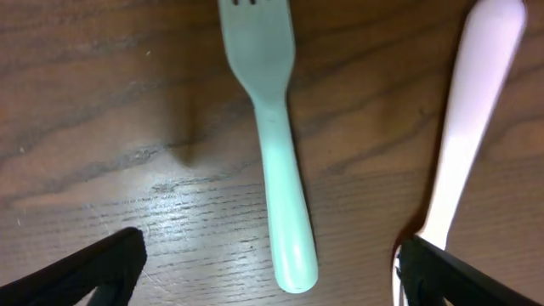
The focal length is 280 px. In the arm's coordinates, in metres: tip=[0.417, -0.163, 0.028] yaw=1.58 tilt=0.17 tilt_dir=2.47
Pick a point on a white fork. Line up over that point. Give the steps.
White fork: at (256, 22)
Spot straight below the gripper: (261, 200)
Gap right in the picture ~ -0.002 m
Gap up in the picture ~ 0.077 m
Picture right, in the arm's axes = (cos(yaw), sin(yaw)) = (cos(1.58), sin(1.58)) = (-0.009, 1.000)
Picture up, in the arm's axes = (-sin(yaw), cos(yaw)) = (-1.000, -0.009)
Move = gap right * picture right + gap up * picture up = -0.002 * (-0.009, 1.000) + 0.077 * (-1.000, -0.009) = (-0.077, -0.003) m
Target = tip + move = (0.417, -0.163) + (-0.077, -0.003) = (0.340, -0.166) m
Distance to move = sqrt((-0.077)**2 + (-0.003)**2) = 0.077 m
Lined up already (within 0.02 m)? 0.077 >= 0.02, so no
